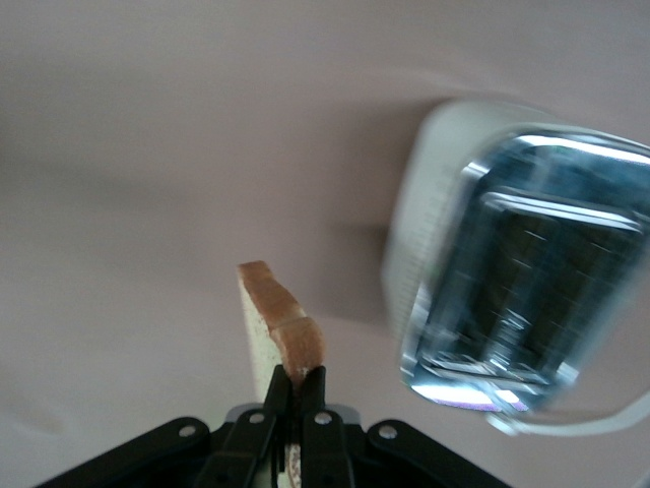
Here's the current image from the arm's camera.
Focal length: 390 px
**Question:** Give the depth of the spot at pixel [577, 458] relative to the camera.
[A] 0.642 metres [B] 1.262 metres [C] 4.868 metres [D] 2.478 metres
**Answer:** [A]

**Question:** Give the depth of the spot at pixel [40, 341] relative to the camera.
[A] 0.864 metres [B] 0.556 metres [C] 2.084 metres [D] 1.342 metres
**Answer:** [B]

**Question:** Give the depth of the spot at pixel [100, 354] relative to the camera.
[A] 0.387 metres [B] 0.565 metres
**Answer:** [B]

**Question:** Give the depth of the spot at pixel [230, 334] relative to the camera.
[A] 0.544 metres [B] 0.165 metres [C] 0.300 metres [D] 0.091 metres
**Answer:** [A]

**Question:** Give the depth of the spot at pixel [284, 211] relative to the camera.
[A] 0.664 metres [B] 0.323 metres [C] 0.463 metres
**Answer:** [C]

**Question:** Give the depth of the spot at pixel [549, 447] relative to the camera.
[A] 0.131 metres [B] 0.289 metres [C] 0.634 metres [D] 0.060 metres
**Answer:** [C]

